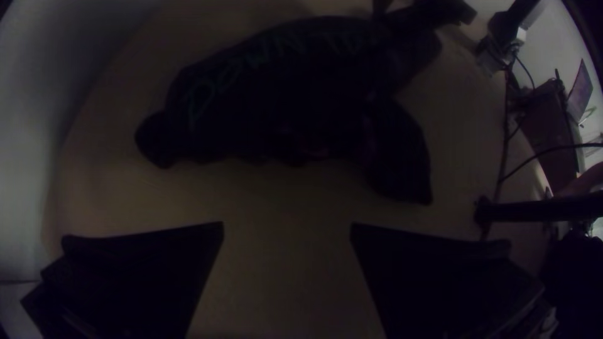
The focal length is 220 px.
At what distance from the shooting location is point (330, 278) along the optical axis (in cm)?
23.4

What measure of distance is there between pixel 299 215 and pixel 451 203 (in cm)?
22.1

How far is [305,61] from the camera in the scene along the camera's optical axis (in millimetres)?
168

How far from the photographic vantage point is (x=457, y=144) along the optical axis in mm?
254

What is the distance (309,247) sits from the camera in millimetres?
241

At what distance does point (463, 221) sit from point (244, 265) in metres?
0.315

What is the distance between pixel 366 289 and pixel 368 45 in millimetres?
280

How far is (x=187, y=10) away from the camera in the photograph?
31.4cm

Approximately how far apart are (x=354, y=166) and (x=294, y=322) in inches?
8.28

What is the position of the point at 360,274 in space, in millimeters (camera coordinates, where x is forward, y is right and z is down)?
(233, 91, 122)

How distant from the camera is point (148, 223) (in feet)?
0.820

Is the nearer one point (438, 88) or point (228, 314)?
point (228, 314)

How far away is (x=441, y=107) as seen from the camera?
26.4cm

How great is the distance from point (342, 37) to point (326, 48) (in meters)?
0.027

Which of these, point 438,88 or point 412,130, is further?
point 438,88

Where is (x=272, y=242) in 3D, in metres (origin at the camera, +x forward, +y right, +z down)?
(0.243, -0.015, 0.080)

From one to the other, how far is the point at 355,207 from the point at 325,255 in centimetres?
6.6

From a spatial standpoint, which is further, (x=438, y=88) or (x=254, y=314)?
(x=438, y=88)

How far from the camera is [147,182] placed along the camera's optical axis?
259 mm

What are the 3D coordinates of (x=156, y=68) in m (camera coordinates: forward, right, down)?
(0.291, -0.224, -0.182)

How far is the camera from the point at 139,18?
0.330 metres
